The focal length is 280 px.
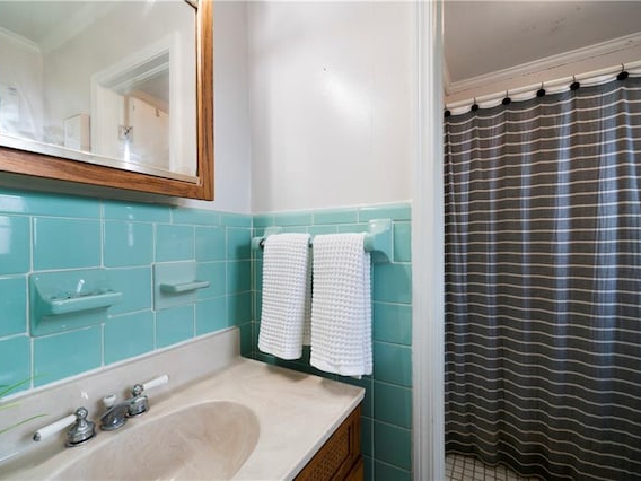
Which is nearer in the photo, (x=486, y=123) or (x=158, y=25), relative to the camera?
(x=158, y=25)

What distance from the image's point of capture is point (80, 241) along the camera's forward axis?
602 millimetres

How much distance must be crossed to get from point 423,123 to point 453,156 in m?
0.92

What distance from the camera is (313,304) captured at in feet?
2.45

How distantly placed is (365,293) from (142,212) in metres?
0.59

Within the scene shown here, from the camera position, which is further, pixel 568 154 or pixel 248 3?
pixel 568 154

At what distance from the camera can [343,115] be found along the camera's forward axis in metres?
0.83

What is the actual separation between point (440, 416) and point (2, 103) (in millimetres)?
1136

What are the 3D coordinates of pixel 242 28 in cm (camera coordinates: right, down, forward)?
(-28, -77, 102)

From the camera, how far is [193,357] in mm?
796

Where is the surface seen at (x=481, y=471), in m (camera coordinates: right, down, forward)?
(0.83, 1.18, 1.38)

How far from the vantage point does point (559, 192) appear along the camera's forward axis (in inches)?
49.4

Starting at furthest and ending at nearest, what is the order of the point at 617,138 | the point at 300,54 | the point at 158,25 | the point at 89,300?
the point at 617,138
the point at 300,54
the point at 158,25
the point at 89,300

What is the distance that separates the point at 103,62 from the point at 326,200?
24.3 inches

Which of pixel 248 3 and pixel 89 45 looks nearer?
pixel 89 45

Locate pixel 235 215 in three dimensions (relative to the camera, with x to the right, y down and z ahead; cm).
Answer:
(-29, -9, 95)

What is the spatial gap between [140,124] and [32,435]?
67 centimetres

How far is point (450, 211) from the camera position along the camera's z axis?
4.88ft

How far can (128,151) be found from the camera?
66 cm

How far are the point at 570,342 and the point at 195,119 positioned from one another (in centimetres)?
177

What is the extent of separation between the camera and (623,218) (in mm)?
1132

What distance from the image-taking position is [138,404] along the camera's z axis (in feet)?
2.10

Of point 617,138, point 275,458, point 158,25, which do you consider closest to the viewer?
point 275,458
